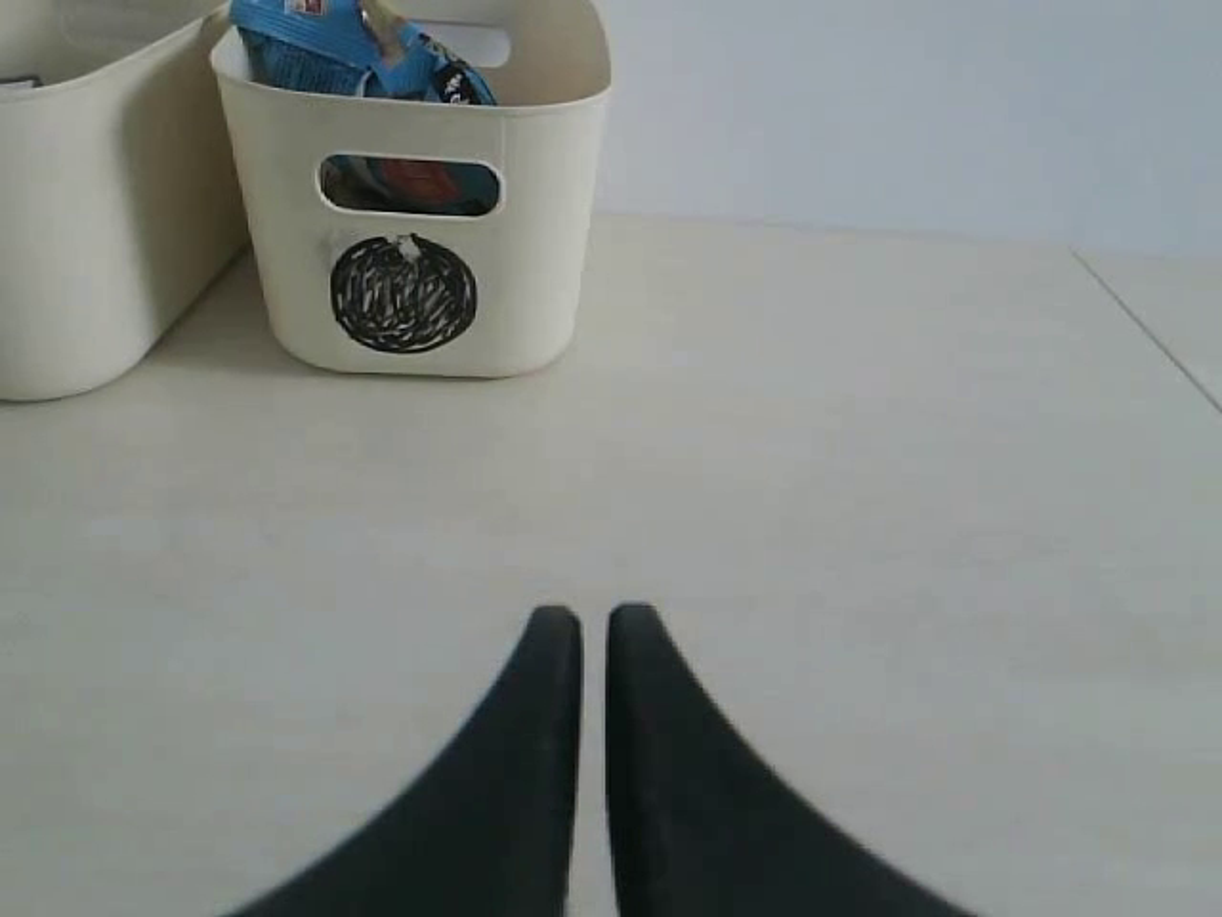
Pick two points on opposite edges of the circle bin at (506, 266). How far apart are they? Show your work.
Real size ≈ 15.7 cm
Opposite edges: (243, 189), (592, 189)
Size in the image = 592 − 243 = 349 px
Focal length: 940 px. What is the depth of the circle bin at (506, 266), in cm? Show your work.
Depth = focal length × real size ÷ size in the image = 940 × 15.7 ÷ 349 = 42.3 cm
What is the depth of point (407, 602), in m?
0.35
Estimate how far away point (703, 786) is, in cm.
7.6
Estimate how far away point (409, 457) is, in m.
0.43
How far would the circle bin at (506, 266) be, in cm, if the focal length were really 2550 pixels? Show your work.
Depth = focal length × real size ÷ size in the image = 2550 × 15.7 ÷ 349 = 114.7 cm
